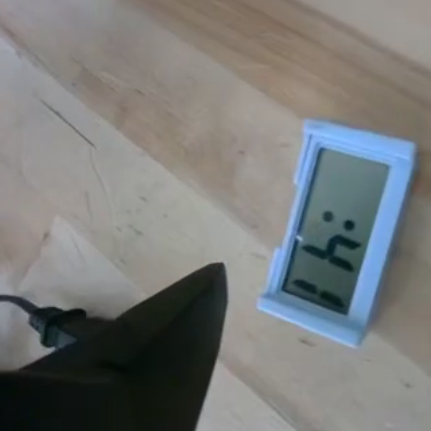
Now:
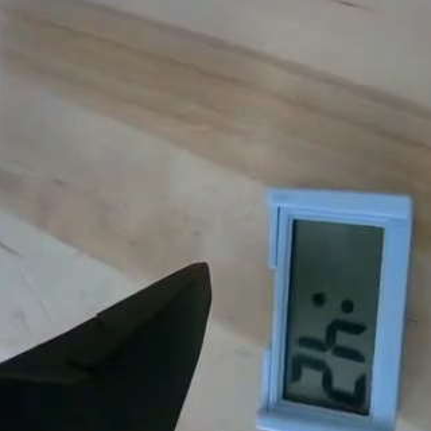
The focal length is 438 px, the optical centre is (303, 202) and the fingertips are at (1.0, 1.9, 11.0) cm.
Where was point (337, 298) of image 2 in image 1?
[342, 218]
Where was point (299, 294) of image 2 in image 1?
[313, 209]
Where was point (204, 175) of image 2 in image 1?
[256, 105]
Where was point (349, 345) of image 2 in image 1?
[344, 257]
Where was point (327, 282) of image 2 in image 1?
[337, 203]
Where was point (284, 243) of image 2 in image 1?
[309, 165]
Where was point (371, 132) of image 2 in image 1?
[396, 91]
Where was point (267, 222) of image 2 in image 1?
[299, 146]
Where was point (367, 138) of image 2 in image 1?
[393, 95]
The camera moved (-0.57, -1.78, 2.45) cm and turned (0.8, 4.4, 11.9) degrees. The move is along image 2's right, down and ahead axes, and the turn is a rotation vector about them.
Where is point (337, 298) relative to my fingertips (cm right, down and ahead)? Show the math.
Same point in image 1: (342, 218)
Lens distortion: small
Corrected for the turn = (342, 218) rotated by (-0.8, -4.4, -11.9) degrees = (312, 219)
Shift in y = 219 - 298 = -79 px
Pixels from centre = 219 - 202 = 17 px
Depth = (focal length * move down - pixels from centre * move ahead) / shift = (438 * (-1.78) - 17 * 2.45) / (-79) = (-779.64 - 41.65) / (-79) = -821.29 / (-79) = 10.4 cm
Right of the camera = (x - centre x) * depth / focal length = (337 - 303) * 10.4 / 438 = 0.8 cm
Down from the camera = (y - centre y) * depth / focal length = (298 - 202) * 10.4 / 438 = 2.3 cm
From the fingertips = (right, down, depth) - fingertips = (0.8, 2.3, 10.4) - (1.0, 1.9, 11.0) = (-0.2, 0.4, -0.6) cm
Between the fingers? yes
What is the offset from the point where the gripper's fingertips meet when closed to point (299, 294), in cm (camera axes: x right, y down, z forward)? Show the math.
Same point in image 1: (313, 209)
Lens distortion: small
Corrected for the turn = (313, 209) rotated by (-0.8, -4.4, -11.9) degrees = (281, 216)
Shift in y = 216 - 294 = -78 px
Pixels from centre = 216 - 202 = 14 px
Depth = (focal length * move down - pixels from centre * move ahead) / shift = (438 * (-1.78) - 14 * 2.45) / (-78) = (-779.64 - 34.3) / (-78) = -813.94 / (-78) = 10.4 cm
Right of the camera = (x - centre x) * depth / focal length = (299 - 303) * 10.4 / 438 = -0.1 cm
Down from the camera = (y - centre y) * depth / focal length = (294 - 202) * 10.4 / 438 = 2.2 cm
From the fingertips = (right, down, depth) - fingertips = (-0.1, 2.2, 10.4) - (1.0, 1.9, 11.0) = (-1.1, 0.3, -0.6) cm
Between the fingers? yes
